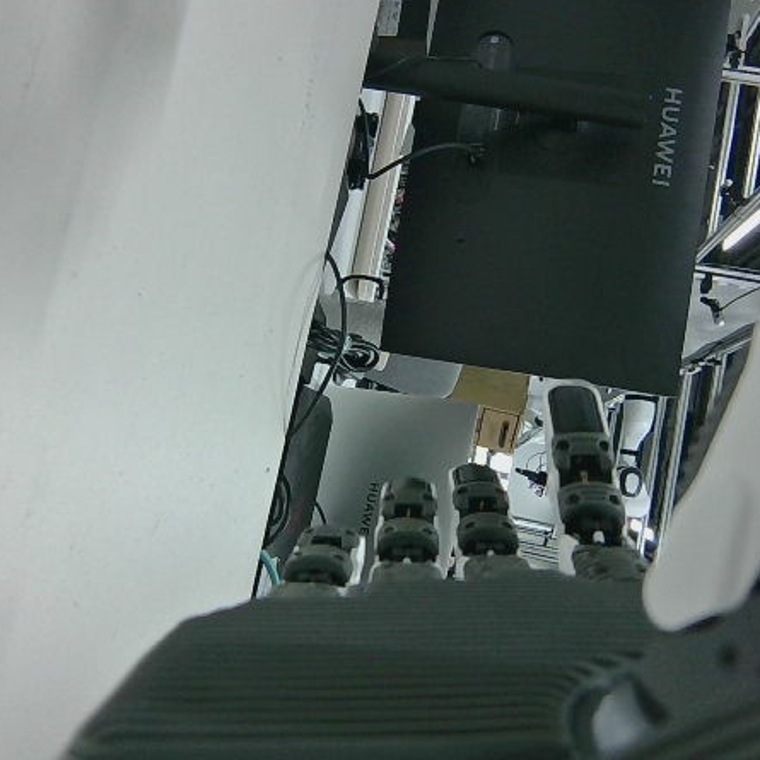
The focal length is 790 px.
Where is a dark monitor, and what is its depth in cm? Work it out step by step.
Position in the image: (545, 255)
Edges: (417, 132), (705, 168)
Size in the image = sqrt((705 - 417)**2 + (168 - 132)**2) = 290 px
True size ~ 30.5 cm
Distance from the camera = focal length * true size / size in the image = 790 * 30.5 / 290 = 83.1 cm
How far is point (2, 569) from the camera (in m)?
0.294
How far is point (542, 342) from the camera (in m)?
0.822
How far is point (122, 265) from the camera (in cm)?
33.9
